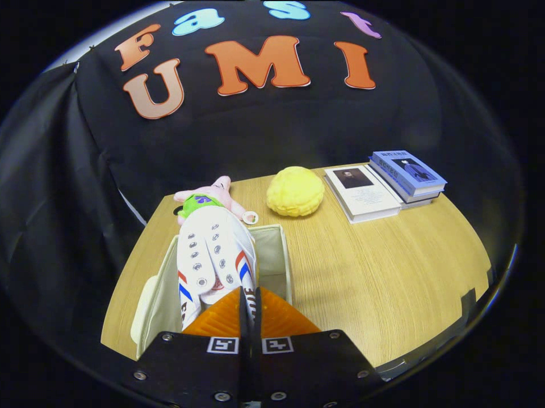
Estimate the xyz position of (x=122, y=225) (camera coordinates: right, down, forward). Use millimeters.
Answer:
(-852, 132, 812)

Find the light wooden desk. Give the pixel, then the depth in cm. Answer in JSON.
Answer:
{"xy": [383, 267], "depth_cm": 34.3}

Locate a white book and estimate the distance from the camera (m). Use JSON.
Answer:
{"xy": [362, 193], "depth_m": 0.526}

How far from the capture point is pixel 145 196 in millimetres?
889

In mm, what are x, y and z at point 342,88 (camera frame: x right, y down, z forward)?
(317, -571, 610)

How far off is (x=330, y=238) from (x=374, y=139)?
0.676m

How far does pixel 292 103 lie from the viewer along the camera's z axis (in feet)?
2.179

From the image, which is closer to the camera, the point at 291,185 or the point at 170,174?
the point at 291,185

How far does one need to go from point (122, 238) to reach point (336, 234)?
108.8 cm

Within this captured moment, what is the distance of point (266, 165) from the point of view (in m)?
0.844

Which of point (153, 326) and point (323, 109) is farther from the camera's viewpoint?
point (323, 109)

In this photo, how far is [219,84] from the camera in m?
0.583

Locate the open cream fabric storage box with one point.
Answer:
(281,255)

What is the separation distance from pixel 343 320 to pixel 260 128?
0.789 m

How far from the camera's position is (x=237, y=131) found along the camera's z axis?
2.394 ft

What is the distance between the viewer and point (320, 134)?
756 millimetres

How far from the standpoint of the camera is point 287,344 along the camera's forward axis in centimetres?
6.0

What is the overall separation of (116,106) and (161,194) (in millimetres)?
632

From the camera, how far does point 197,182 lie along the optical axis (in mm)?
872

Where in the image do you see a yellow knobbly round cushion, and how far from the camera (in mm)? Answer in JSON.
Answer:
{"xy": [295, 191], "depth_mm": 468}

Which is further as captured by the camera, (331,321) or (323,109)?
(323,109)
